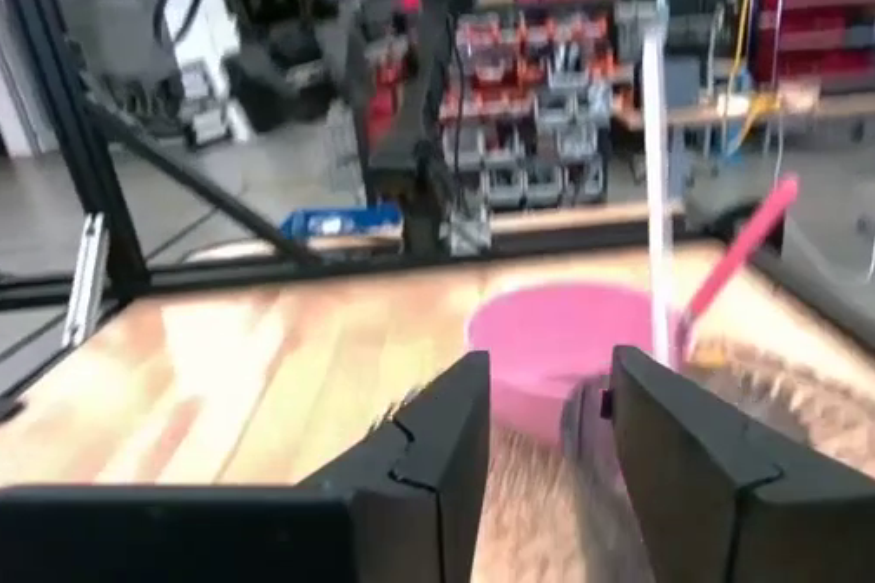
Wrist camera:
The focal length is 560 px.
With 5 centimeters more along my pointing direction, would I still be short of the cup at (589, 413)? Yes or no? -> yes
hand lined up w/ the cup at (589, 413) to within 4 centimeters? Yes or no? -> no
